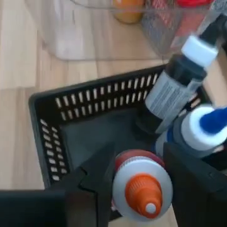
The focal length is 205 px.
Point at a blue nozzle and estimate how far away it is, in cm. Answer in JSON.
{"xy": [209, 123], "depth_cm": 12.3}
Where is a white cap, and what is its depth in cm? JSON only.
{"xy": [200, 51], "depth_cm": 16.0}
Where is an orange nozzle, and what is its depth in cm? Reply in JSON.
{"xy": [138, 186], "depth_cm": 8.2}
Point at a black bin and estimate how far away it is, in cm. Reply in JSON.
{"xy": [66, 110], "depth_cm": 20.0}
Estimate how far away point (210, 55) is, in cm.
16.3
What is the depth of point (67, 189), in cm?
5.9
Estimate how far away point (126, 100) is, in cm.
22.2
